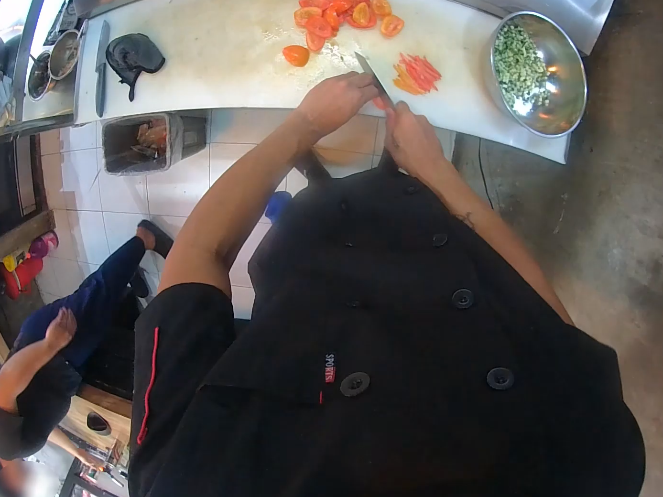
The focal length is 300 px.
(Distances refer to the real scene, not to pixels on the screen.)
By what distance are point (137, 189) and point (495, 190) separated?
1.745 meters

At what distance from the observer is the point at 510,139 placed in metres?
0.517

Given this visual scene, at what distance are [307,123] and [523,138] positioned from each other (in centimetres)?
47.2

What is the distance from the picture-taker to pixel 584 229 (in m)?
0.531

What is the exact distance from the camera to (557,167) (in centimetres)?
63.0

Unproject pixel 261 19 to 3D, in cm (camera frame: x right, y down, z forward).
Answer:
(-13.4, -42.8, 41.5)

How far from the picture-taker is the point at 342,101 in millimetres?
401

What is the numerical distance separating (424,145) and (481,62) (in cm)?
26.8

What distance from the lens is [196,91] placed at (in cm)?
47.4

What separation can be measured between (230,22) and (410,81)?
36.3cm

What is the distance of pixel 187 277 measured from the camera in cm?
28.2

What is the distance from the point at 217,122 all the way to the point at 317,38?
3.340 ft

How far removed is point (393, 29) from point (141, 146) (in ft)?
3.819

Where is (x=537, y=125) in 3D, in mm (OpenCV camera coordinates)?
(458, -276, 498)

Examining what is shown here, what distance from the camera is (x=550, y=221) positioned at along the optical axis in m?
0.664

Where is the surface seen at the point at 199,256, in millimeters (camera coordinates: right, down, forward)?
(-141, 9, 292)

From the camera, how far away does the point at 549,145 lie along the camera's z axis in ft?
1.671

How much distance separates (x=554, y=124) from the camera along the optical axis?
486mm
